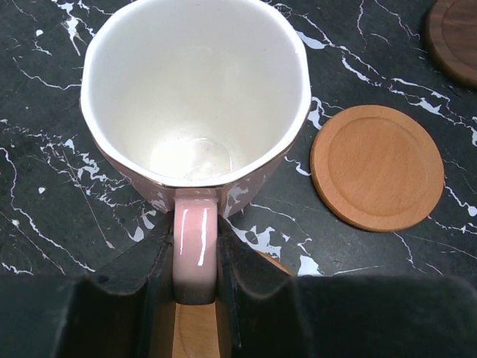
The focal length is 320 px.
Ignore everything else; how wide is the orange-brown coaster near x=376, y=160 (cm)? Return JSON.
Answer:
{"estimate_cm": 9.0}
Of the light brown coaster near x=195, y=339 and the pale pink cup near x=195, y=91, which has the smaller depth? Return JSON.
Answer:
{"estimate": "pale pink cup"}
